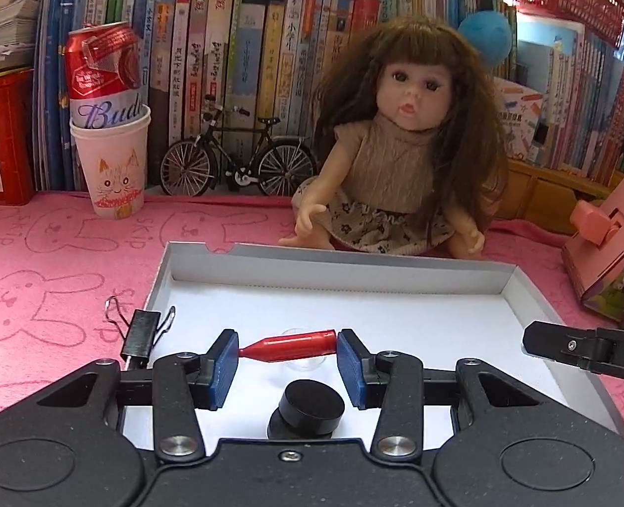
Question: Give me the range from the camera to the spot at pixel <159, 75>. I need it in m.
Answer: 0.337 m

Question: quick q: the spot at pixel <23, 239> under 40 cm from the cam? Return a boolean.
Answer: true

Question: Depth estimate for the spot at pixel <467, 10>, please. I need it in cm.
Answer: 36.6 cm

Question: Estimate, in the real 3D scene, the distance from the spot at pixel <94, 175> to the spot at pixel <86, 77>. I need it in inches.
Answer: 3.6 in

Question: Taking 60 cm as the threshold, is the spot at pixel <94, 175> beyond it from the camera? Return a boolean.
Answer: false

